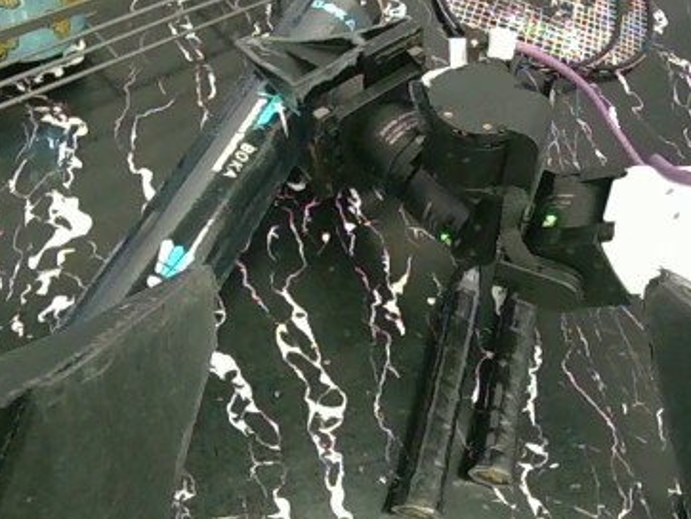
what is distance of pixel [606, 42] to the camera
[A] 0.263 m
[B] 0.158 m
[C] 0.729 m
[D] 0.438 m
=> [C] 0.729 m
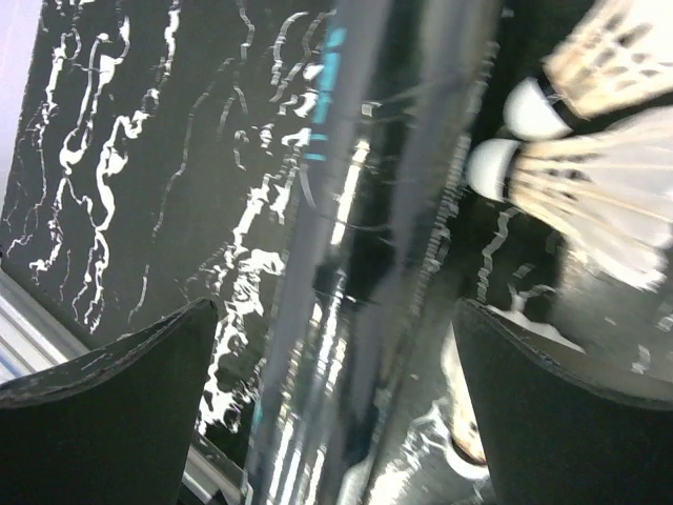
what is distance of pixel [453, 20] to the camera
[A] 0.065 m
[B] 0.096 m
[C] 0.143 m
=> [C] 0.143 m
